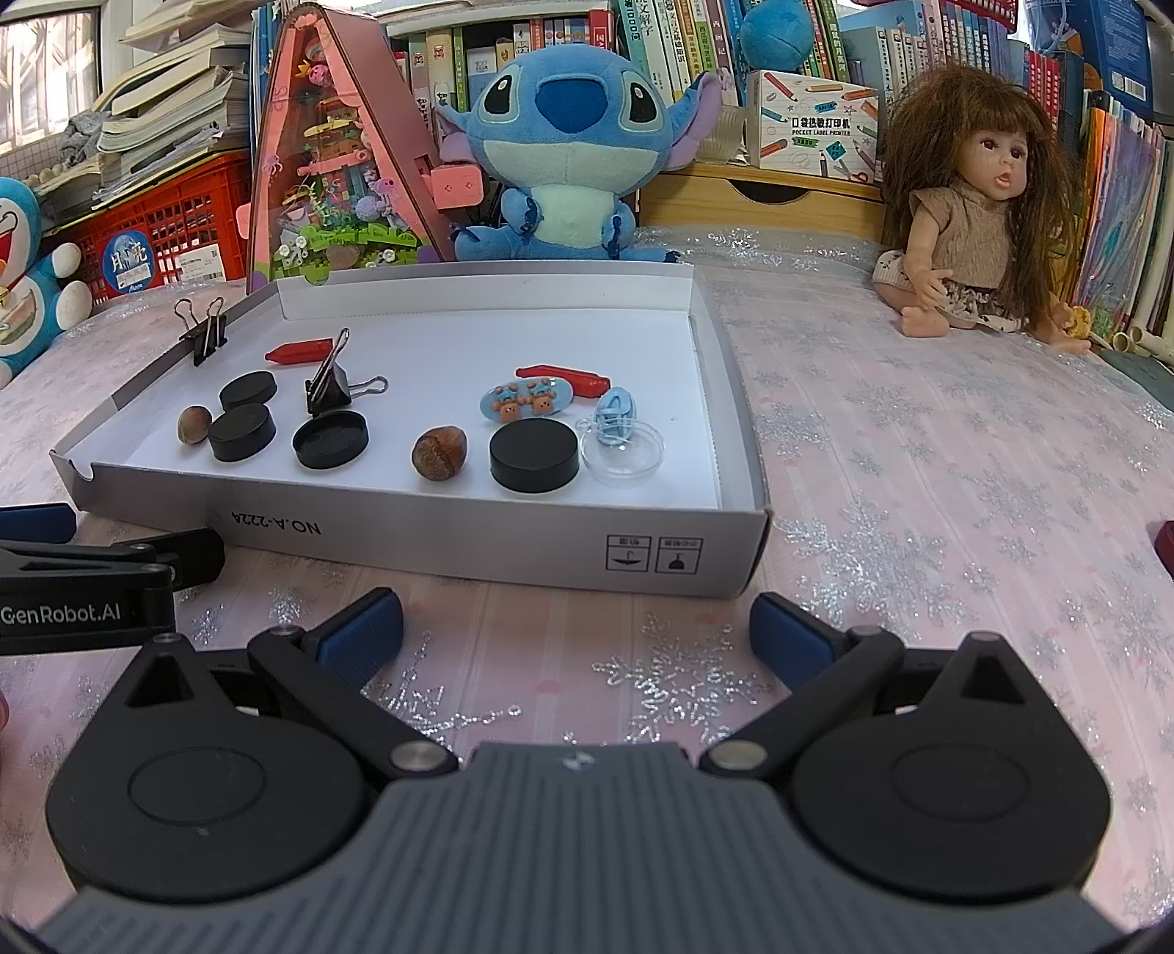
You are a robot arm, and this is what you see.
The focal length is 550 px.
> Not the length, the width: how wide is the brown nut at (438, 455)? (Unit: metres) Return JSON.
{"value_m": 0.021}
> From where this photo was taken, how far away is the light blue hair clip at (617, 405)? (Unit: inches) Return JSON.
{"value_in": 9.3}
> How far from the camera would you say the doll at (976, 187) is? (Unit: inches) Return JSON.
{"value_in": 12.1}
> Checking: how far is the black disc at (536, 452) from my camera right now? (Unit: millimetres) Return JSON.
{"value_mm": 203}
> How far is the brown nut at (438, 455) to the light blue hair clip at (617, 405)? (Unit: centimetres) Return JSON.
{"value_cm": 8.2}
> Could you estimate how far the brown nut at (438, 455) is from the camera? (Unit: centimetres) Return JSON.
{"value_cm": 19.5}
